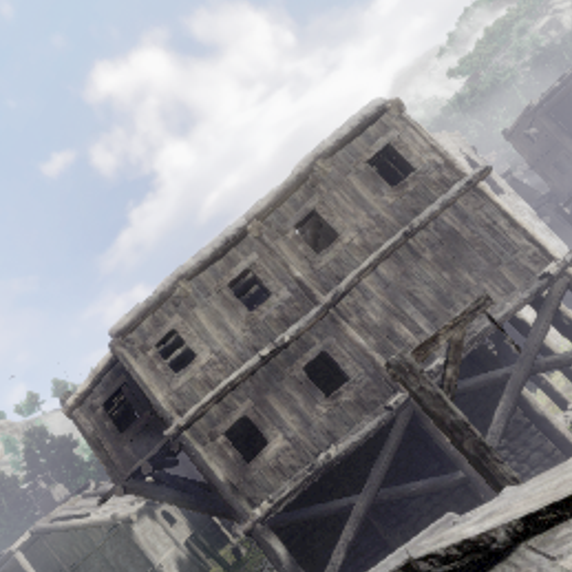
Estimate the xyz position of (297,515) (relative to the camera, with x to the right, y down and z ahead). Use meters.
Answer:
(0.22, 5.41, 16.10)

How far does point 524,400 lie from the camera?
1877 cm

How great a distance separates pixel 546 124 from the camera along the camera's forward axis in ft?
161

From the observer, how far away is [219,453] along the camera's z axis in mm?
16331

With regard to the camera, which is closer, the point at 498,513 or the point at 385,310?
the point at 498,513

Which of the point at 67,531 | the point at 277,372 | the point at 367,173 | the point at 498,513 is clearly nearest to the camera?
the point at 498,513

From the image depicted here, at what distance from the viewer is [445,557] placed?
159 inches

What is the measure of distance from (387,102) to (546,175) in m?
34.3

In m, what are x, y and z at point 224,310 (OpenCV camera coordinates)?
(-1.58, 0.67, 17.30)

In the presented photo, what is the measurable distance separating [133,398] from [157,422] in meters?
0.96

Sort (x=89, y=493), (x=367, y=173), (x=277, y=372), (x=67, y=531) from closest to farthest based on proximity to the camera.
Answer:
(x=277, y=372)
(x=367, y=173)
(x=67, y=531)
(x=89, y=493)

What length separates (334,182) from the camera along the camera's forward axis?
709 inches

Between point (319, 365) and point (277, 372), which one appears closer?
point (277, 372)

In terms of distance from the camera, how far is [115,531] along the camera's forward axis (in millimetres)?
34268

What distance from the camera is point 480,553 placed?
4045mm

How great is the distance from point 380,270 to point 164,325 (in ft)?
17.5

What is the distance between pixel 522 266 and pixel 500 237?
84cm

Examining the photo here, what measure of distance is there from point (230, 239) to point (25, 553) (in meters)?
27.9

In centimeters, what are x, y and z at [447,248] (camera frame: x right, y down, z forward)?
(363, -73, 1754)

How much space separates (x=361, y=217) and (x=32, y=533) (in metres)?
27.9

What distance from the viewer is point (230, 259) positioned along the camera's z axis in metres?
17.7

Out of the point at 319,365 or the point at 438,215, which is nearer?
the point at 438,215

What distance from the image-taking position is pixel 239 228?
17.7m
